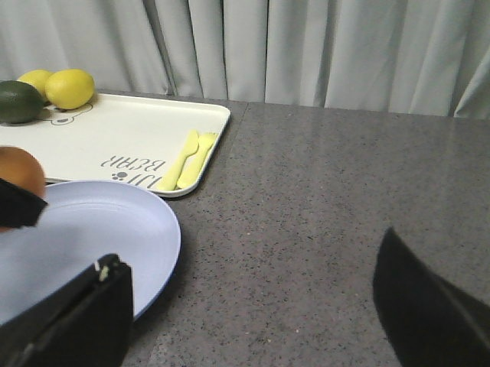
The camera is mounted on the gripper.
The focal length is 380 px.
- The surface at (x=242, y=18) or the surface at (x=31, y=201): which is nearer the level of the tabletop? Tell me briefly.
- It's the surface at (x=31, y=201).
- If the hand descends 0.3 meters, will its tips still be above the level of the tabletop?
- no
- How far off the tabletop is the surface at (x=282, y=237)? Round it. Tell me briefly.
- It's 0.00 meters up.
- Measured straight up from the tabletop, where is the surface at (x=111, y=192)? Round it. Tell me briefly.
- Its height is 0.02 meters.
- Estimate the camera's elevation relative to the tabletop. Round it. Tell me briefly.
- It's 0.29 meters up.
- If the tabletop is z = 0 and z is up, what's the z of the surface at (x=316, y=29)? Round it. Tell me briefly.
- Its height is 0.13 meters.
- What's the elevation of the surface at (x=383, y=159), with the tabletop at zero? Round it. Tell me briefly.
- Its height is 0.00 meters.
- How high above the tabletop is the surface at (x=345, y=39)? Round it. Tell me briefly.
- Its height is 0.12 meters.
